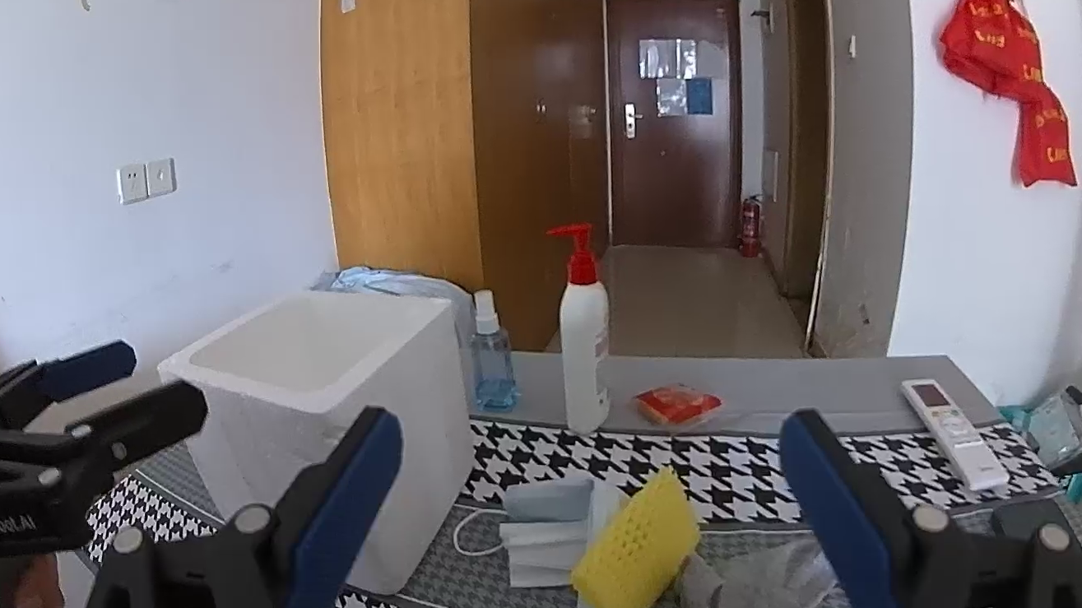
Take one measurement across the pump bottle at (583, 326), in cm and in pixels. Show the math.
Actual size ~ 20.0 cm
Edge pixels: (575, 223), (593, 432)
Size in the image = sqrt((593 - 575)**2 + (432 - 223)**2) = 210 px
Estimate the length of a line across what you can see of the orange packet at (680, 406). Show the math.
Actual size ~ 8.5 cm
Edge pixels: (637, 406), (722, 406)
Size in the image = 722 - 637 = 85 px
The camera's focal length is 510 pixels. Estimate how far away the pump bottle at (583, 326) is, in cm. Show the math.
Depth = focal length * actual size / size in the image = 510 * 20.0 / 210 = 48.6 cm
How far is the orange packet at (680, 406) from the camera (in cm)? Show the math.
Depth = focal length * actual size / size in the image = 510 * 8.5 / 85 = 51.0 cm
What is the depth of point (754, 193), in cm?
375.2
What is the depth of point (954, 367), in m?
0.526
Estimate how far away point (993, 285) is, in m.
1.164
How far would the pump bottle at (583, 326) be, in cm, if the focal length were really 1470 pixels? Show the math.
Depth = focal length * actual size / size in the image = 1470 * 20.0 / 210 = 140.0 cm
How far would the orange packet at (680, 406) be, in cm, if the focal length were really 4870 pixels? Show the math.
Depth = focal length * actual size / size in the image = 4870 * 8.5 / 85 = 487.0 cm
